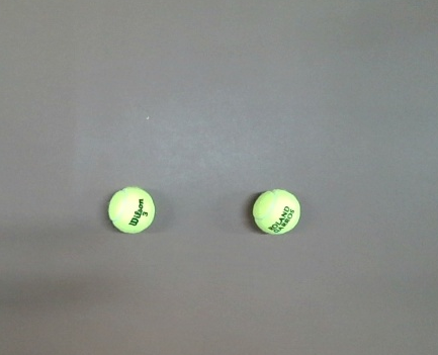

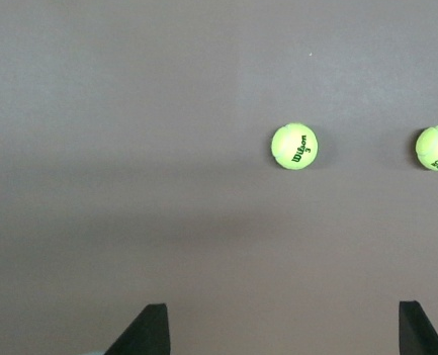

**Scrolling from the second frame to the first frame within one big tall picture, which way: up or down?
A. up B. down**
A

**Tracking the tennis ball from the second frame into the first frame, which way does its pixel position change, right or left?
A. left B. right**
A

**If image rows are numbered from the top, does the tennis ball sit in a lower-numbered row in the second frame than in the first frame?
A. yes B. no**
A

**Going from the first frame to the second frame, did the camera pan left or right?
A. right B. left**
B

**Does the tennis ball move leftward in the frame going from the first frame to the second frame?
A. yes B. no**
B

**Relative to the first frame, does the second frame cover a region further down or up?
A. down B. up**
A

